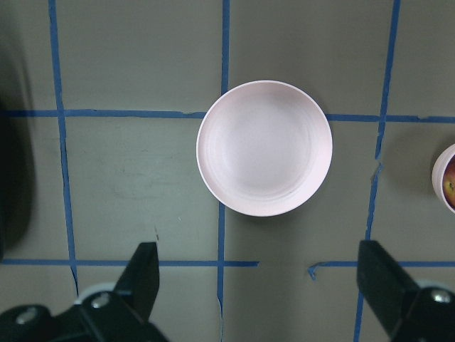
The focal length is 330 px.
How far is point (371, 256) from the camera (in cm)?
13.0
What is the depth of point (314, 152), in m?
0.500
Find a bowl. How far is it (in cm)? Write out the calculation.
Pixel: (264, 142)
Opposite edges: (196, 148), (332, 148)
Size in pixels = 332 - 196 = 136 px
True size ~ 19.8 cm
Depth = focal length * true size / size in pixels = 330 * 19.8 / 136 = 48.0 cm
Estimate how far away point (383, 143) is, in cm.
51.2
